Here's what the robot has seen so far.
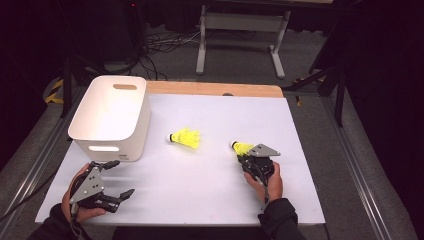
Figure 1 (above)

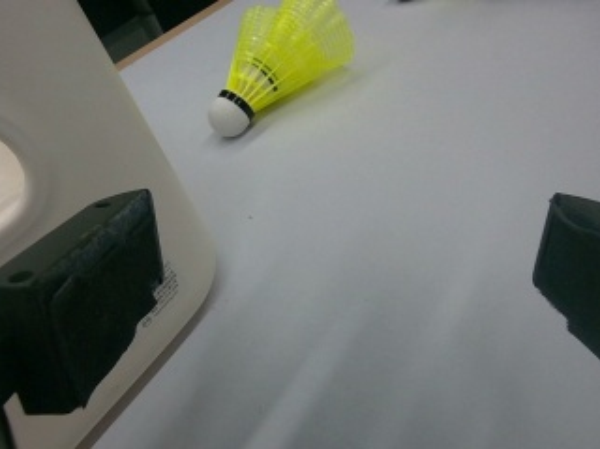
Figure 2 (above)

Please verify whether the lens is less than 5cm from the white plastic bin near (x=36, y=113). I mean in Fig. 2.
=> No.
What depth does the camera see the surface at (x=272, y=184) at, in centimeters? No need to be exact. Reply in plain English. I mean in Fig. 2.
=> It's roughly 23cm from the lens.
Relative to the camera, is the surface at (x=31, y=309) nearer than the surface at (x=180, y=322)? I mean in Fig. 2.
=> Yes.
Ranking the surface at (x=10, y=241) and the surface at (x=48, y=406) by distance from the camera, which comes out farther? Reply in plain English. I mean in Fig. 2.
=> The farther one is the surface at (x=10, y=241).
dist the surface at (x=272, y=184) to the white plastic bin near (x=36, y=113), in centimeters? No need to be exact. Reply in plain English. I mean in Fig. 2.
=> Roughly 13cm in a straight line.
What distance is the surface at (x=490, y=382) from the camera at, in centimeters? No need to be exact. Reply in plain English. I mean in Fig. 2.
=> It's roughly 13cm from the lens.
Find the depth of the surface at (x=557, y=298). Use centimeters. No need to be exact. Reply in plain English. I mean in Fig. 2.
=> Depth: 8cm.
